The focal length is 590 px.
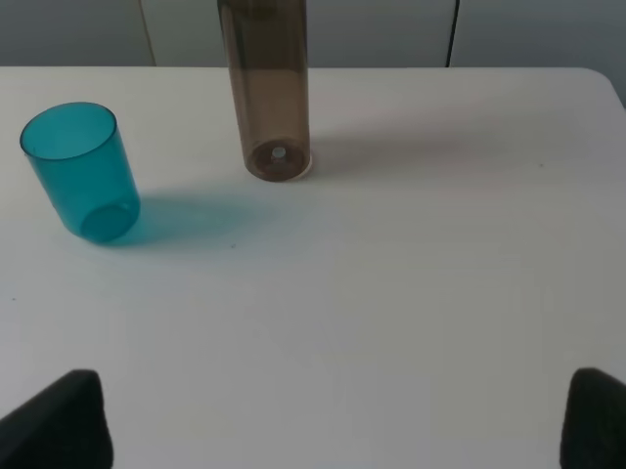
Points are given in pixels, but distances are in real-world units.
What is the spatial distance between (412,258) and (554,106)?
0.848ft

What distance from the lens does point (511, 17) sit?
73.8 centimetres

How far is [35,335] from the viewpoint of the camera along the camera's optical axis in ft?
1.409

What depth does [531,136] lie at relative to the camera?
1.880ft

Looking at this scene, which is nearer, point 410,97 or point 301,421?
point 301,421

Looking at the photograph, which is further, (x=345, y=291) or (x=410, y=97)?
(x=410, y=97)

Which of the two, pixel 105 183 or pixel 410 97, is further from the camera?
pixel 410 97

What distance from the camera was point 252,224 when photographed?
1.645 ft

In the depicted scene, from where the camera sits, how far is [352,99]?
0.619 m

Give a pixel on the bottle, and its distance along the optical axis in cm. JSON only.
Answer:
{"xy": [265, 93], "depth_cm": 46.7}

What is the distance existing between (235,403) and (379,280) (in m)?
0.144

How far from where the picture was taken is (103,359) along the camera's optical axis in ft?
1.362

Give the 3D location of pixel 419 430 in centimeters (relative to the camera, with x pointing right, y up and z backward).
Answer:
(6.9, -12.2, -37.6)

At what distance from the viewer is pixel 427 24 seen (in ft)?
2.476

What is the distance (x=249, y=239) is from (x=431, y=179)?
17.6 cm

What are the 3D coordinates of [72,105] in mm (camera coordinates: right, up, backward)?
(-181, 102, -451)

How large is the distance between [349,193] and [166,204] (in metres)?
0.161

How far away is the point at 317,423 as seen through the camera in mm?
379
